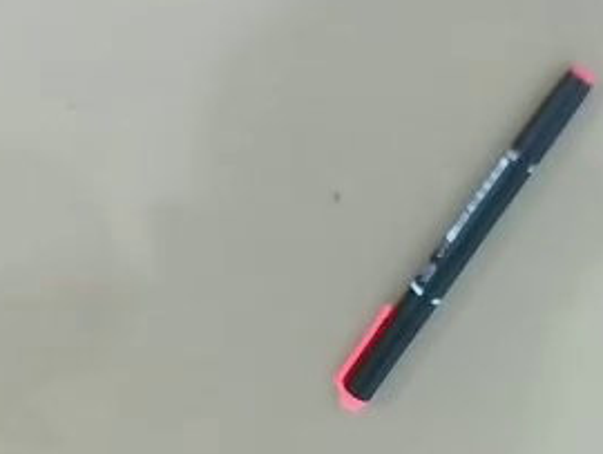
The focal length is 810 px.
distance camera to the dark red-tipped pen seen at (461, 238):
25 cm
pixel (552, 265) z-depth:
26 cm
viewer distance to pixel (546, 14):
23 cm
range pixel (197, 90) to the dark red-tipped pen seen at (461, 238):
9 cm
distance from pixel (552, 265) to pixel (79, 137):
16 cm
